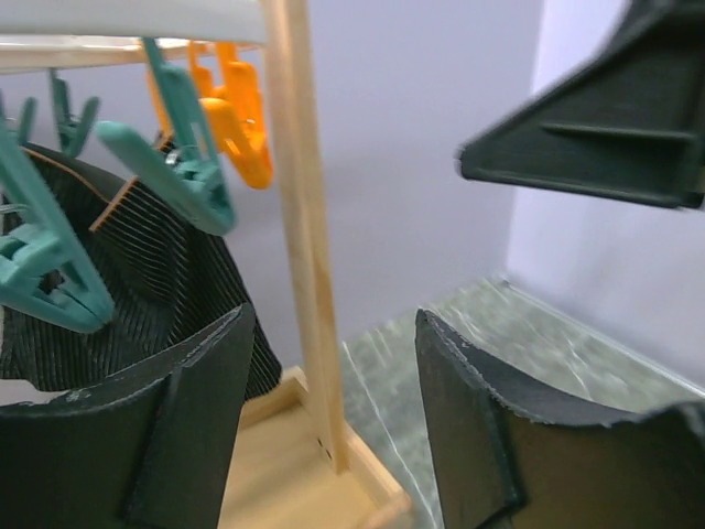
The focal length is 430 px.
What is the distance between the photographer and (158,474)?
0.257ft

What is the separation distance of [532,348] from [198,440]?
2.139ft

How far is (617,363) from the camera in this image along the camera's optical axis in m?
0.629

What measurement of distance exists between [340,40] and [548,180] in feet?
1.370

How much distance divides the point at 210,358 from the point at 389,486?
1.240ft

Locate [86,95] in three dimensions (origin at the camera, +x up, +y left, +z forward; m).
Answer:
(0.160, 0.246, 0.396)

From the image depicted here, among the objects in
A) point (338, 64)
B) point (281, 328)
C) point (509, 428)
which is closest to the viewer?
point (509, 428)

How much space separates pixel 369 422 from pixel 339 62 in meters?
0.449

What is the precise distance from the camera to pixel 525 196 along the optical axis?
0.782 meters

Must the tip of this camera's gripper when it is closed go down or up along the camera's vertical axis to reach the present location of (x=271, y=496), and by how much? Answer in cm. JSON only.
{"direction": "down", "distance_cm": 23.3}

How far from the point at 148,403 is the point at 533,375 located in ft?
2.075

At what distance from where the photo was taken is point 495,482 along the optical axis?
0.069 m

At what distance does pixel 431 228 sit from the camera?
0.713m

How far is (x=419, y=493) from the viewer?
0.471m

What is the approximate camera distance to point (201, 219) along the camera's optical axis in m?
0.149

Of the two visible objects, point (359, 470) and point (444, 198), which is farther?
point (444, 198)

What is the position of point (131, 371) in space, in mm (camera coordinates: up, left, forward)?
(-22, 46, 91)

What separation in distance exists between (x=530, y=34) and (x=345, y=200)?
0.393 m

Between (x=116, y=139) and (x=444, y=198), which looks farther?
(x=444, y=198)

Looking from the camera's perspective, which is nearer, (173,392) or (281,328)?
(173,392)

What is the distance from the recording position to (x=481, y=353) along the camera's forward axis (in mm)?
103

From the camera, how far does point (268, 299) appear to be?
1.954 ft

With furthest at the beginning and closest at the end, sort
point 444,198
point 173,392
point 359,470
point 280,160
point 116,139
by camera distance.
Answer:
point 444,198 → point 359,470 → point 280,160 → point 116,139 → point 173,392

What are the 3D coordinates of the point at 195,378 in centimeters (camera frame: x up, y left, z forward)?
(-2.5, 3.5, 9.6)

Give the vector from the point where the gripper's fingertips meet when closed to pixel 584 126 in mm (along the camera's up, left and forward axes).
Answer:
(70, -92, 8)

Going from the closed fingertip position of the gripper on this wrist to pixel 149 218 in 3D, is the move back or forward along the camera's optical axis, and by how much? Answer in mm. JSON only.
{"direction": "forward", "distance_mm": 138}

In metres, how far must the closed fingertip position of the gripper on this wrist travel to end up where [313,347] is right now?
0.261
